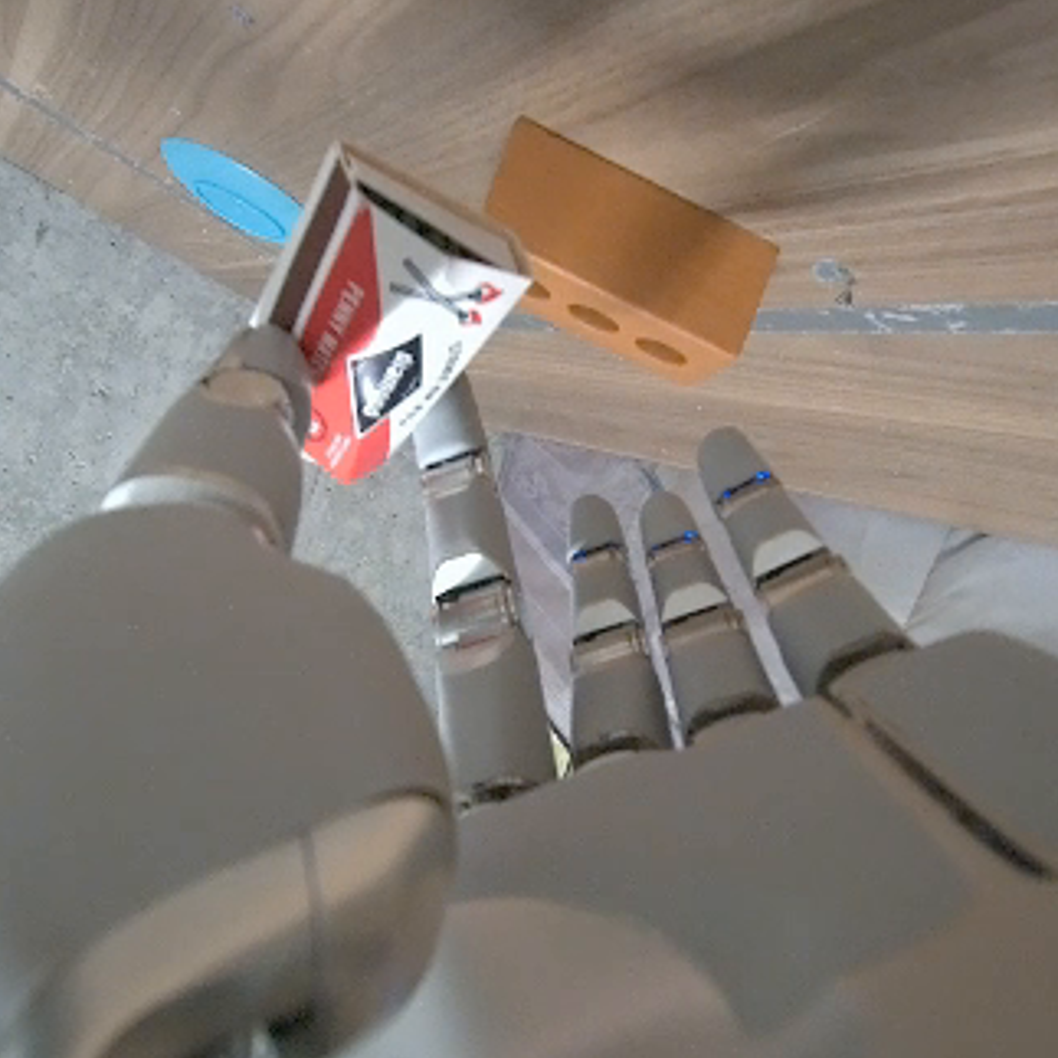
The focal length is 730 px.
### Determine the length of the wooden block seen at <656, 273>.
99 mm

